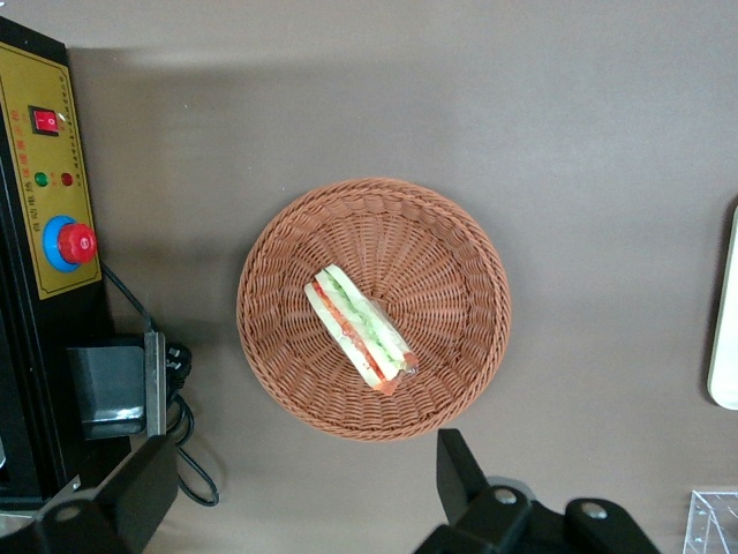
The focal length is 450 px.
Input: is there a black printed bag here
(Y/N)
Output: N
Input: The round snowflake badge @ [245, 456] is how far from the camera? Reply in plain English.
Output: I don't see any round snowflake badge in this image.
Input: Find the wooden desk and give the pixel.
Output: This photo doesn't show any wooden desk.
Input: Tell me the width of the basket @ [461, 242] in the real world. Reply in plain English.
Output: About 29.3 centimeters, judging by the image.
